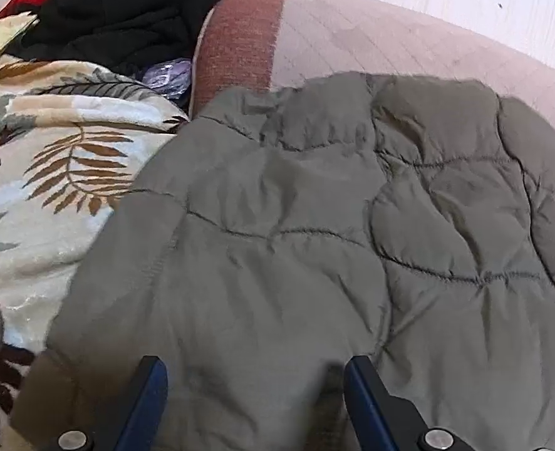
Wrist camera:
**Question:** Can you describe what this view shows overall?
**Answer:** A grey-olive quilted item, like a padded jacket or cover, fills most of the view, with two dark gripper fingers at the bottom edge. To the left is a cream fabric with a brown leaf print, and a dark cloth lies behind it. A pale pink and rust-red upholstered-looking surface is at the back.

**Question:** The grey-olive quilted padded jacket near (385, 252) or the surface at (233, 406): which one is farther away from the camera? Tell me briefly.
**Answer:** I think the grey-olive quilted padded jacket near (385, 252).

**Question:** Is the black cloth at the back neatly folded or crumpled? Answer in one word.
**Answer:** Crumpled

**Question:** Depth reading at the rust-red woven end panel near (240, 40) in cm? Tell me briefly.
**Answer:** About 44.5cm from the camera.

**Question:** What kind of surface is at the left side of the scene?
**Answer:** Cream fabric with leaf print

